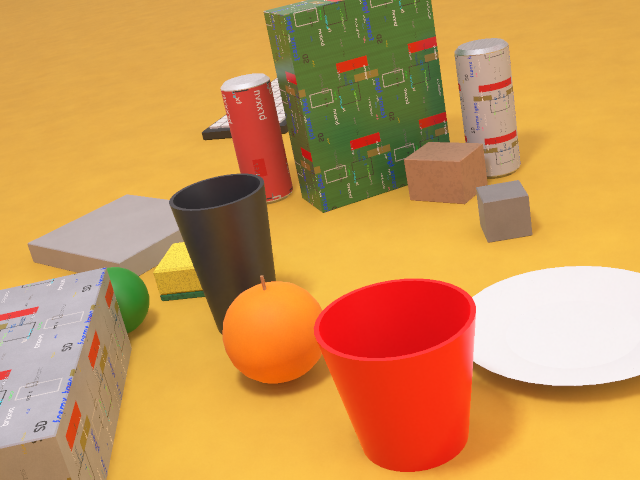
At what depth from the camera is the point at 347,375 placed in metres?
0.458

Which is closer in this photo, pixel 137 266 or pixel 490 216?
pixel 490 216

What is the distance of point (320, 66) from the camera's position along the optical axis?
826 mm

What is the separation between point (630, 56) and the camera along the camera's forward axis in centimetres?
120.8

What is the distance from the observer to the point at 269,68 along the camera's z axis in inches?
63.35

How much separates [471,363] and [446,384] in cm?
2.5

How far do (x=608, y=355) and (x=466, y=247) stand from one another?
213mm

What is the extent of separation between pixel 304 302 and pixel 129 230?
0.350 meters

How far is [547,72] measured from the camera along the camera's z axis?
1213 millimetres

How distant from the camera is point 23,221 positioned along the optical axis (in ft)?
3.399

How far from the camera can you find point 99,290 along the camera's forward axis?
24.27 inches

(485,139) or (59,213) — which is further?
(59,213)

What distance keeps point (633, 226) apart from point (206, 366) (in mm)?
371

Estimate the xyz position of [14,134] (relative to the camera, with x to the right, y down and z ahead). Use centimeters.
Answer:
(-53.5, -18.5, 149.6)

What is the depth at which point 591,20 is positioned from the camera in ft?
4.820

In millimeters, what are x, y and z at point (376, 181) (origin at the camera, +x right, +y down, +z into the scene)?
(59, -61, 887)

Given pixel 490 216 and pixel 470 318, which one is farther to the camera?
pixel 490 216
